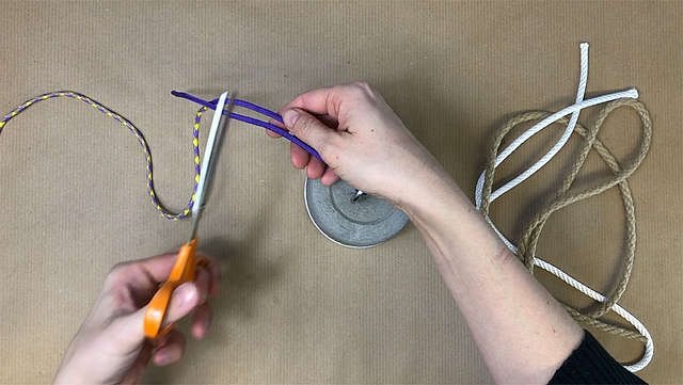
what is distance of the round concrete disc at (351, 214) to the camera
0.824 m.
Which is nearest the camera out of the surface at (80, 41) and the scissors at (189, 247)?
The scissors at (189, 247).
Compute the depth of the surface at (40, 279) in camera coordinates.
0.808 m.
